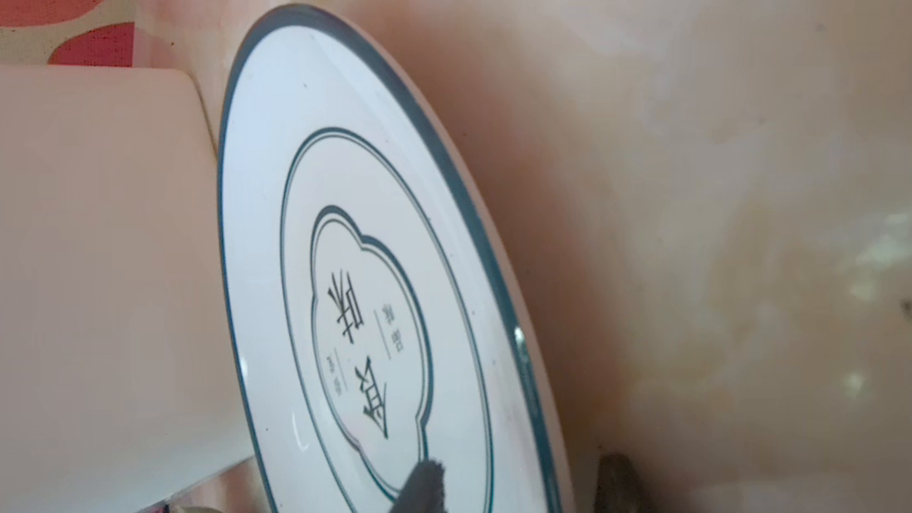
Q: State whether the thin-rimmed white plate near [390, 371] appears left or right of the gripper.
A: Compared with the jaws, the thin-rimmed white plate is off to the left.
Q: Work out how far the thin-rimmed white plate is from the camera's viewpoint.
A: Judging by eye, the thin-rimmed white plate is 0.141 metres from the camera.
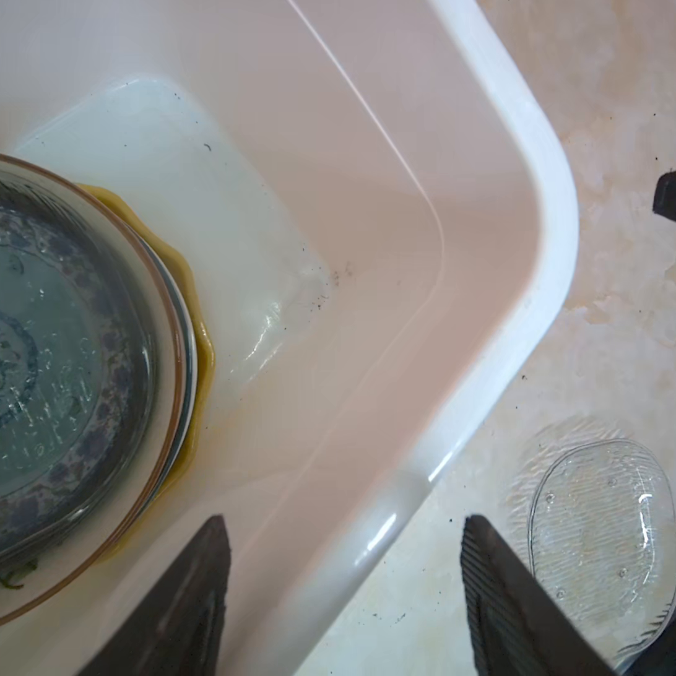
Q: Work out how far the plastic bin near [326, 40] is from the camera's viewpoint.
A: Judging by eye, the plastic bin is 0.157 metres from the camera.
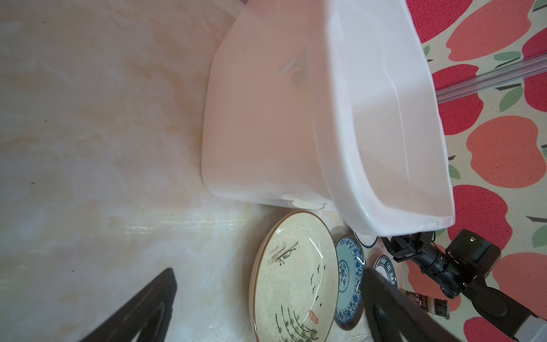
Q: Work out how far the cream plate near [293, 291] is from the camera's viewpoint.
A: Judging by eye, the cream plate is 0.274 metres from the camera.
